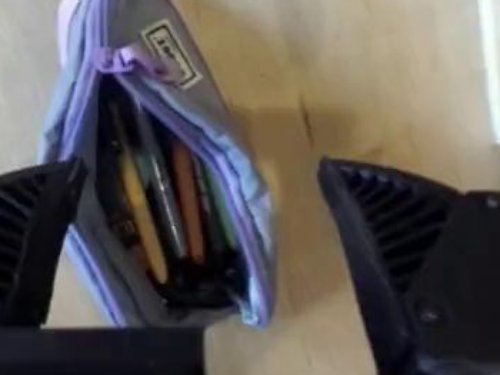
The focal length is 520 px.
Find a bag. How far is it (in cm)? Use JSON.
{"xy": [189, 288], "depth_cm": 31.9}
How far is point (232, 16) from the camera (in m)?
0.343
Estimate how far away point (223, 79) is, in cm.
34.6
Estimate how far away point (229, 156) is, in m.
0.264
